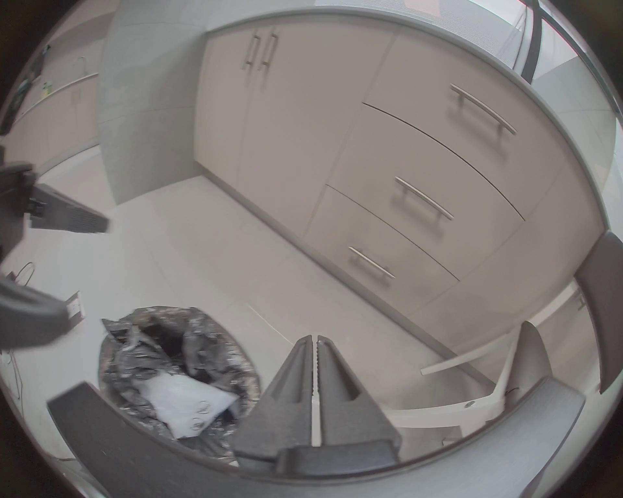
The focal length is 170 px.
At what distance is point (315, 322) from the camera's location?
1.718ft

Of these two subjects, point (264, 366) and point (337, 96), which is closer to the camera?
point (337, 96)

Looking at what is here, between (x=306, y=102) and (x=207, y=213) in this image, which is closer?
(x=306, y=102)

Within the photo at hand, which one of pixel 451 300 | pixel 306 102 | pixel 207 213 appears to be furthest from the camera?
pixel 207 213

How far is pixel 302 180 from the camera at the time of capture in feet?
1.561

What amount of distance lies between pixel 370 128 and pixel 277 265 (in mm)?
521

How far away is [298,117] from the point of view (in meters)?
0.381

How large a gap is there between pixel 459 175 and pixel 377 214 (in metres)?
0.212

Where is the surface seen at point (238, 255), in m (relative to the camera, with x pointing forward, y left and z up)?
(0.591, 0.271, -0.022)

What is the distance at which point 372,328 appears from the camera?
57.2 centimetres

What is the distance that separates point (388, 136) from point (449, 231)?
0.254 m

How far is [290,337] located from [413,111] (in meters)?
0.641

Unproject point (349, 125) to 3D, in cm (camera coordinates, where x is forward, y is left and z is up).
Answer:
(33.1, -8.7, 28.9)

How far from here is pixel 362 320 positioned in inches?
22.98

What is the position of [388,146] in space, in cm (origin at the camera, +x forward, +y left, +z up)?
(31.4, -16.6, 22.7)

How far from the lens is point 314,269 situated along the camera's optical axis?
67.1 cm

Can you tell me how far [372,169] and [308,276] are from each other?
1.413 feet

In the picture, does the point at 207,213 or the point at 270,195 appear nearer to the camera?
the point at 270,195

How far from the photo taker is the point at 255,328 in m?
0.445

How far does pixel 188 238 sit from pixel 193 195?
306 mm

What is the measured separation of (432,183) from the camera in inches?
11.85

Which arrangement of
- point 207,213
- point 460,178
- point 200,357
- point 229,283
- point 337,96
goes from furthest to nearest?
point 207,213 → point 229,283 → point 337,96 → point 460,178 → point 200,357

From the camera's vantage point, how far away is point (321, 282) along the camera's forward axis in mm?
638
